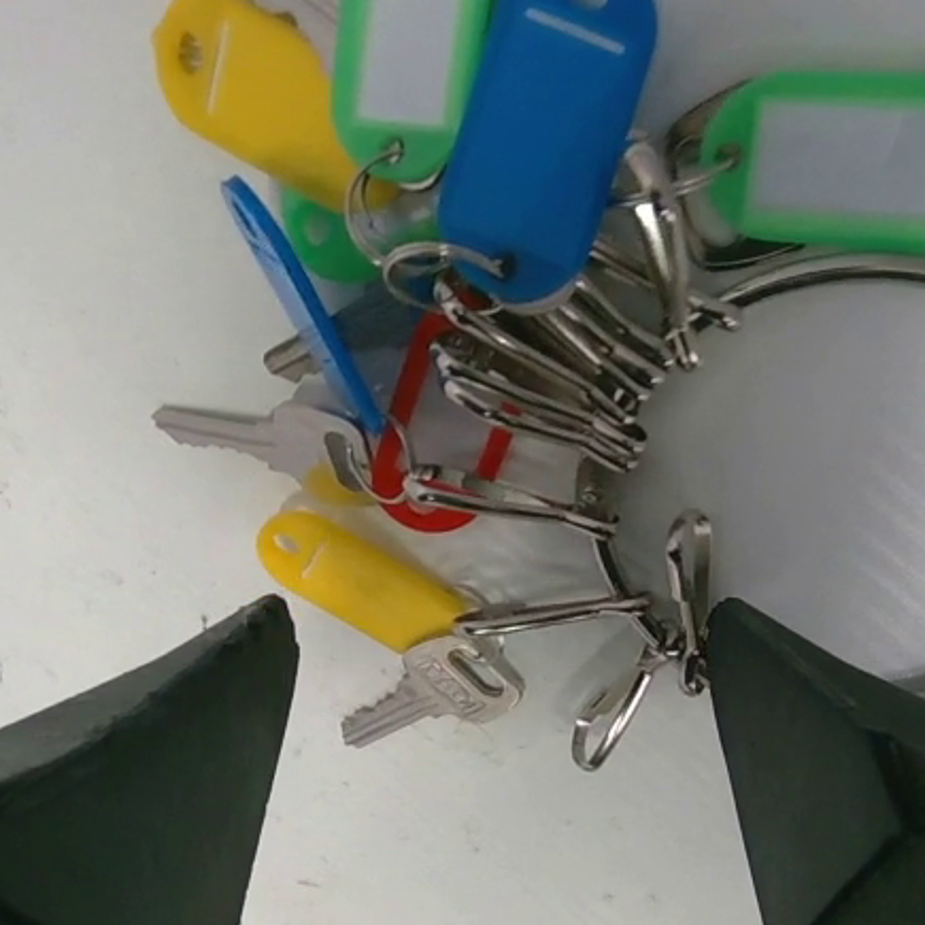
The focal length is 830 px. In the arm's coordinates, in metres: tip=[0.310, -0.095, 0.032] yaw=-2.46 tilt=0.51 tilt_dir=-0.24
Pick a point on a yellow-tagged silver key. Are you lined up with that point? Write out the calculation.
Yellow-tagged silver key: at (432, 690)
Spot straight below the gripper: (529, 569)
Gap right in the picture ≈ -0.021 m
Gap up in the picture ≈ -0.034 m
Picture right, in the arm's axes = (cos(yaw), sin(yaw)) = (cos(-2.46), sin(-2.46)) = (-0.777, -0.630)
Picture up, in the arm's axes = (-sin(yaw), cos(yaw)) = (0.630, -0.777)
Move = gap right × picture right + gap up × picture up = -0.021 × (-0.777, -0.630) + (-0.034) × (0.630, -0.777) = (-0.005, 0.040) m
New position = tip + move = (0.310, -0.095) + (-0.005, 0.040) = (0.305, -0.055) m
Length of the move = √((-0.005)² + 0.040²) = 0.040 m
Lined up (within 0.02 m)? 0.040 ≥ 0.02, so no
